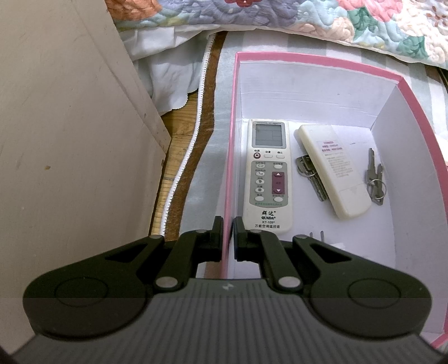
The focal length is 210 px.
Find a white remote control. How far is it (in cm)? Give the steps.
Position in the image: (268, 187)
Opposite edges: (245, 174), (291, 177)
Size in pixels = √((291 - 245)² + (177 - 174)²) = 46 px
True size ≈ 5.0 cm
Depth = focal length × true size / size in pixels = 210 × 5.0 / 46 = 22.8 cm
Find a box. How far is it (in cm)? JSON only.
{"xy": [372, 109], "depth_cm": 22.2}
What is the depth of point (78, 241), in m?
0.115
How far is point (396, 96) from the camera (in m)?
0.179
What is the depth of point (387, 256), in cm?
18.0
